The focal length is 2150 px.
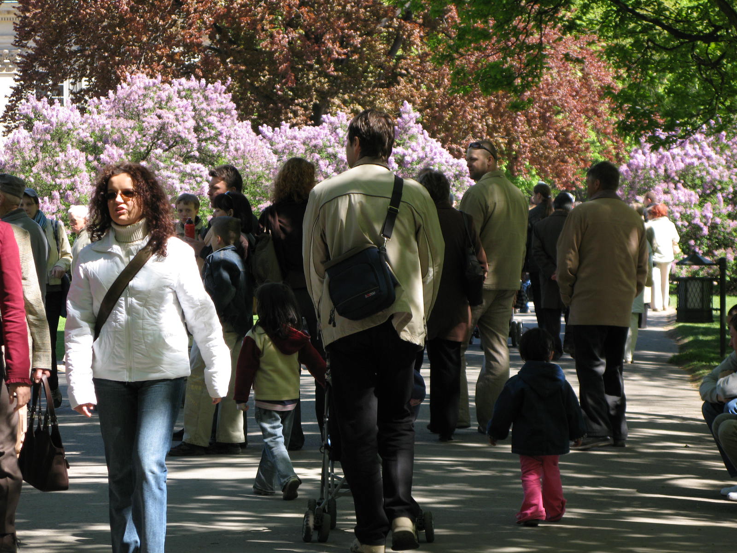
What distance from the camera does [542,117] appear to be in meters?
72.8

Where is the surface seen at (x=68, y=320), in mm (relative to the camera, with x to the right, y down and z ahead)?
(-1268, 188, 9070)

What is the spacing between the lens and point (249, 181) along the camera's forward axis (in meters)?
58.6

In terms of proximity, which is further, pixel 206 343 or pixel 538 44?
pixel 538 44

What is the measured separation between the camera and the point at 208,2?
64000mm

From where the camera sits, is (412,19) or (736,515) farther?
(412,19)

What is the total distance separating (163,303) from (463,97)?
58.6 metres

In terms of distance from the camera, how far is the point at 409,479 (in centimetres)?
1037

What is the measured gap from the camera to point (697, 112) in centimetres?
3000

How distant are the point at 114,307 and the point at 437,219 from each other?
7.20 feet

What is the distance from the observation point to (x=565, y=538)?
1086 centimetres

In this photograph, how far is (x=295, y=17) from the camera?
222 feet

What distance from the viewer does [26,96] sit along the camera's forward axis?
6900cm

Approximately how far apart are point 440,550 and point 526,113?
204 feet

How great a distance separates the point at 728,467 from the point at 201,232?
776 cm

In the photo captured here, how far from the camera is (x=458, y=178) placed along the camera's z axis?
6269 cm

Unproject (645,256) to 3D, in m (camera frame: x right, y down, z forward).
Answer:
(2.10, -0.15, 16.33)

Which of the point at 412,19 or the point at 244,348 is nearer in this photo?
the point at 244,348

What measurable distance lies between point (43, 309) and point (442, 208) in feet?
17.9

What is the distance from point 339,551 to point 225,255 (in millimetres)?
5483

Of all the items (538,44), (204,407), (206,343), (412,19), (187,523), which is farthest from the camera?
(412,19)

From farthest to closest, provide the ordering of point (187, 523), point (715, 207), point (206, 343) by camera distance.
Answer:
1. point (715, 207)
2. point (187, 523)
3. point (206, 343)

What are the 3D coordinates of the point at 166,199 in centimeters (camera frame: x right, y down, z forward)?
(-90, -34, 957)
